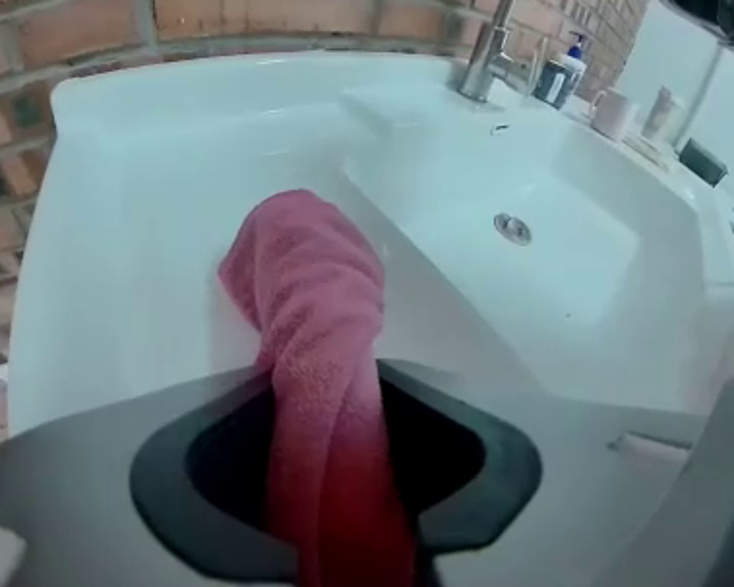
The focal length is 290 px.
**Which is nearer to the camera, would you say: pixel 448,157 or pixel 95,41?**
pixel 95,41

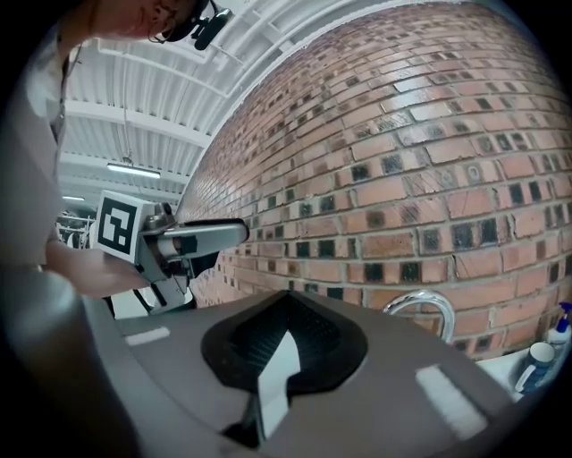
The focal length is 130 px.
**Which is nearer to the camera, would you say: pixel 238,149 or pixel 164,205?**
pixel 164,205

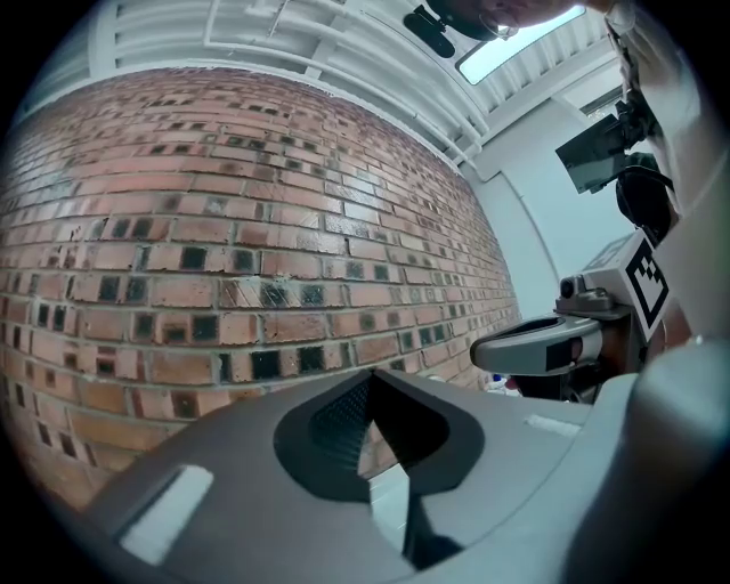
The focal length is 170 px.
**Which is nearer to the camera, would you say: pixel 486,229 or pixel 500,298?**
pixel 500,298

